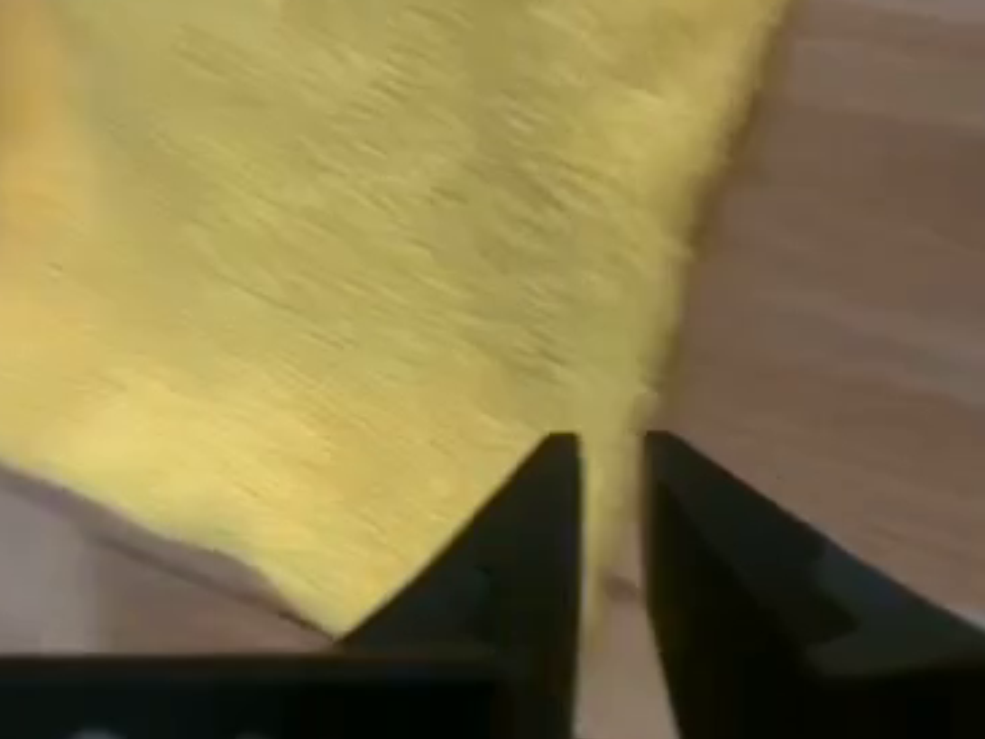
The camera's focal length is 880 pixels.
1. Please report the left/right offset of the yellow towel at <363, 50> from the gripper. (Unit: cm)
Probably 4.0 cm left.
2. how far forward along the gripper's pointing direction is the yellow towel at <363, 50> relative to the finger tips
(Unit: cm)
Close to 6.2 cm.
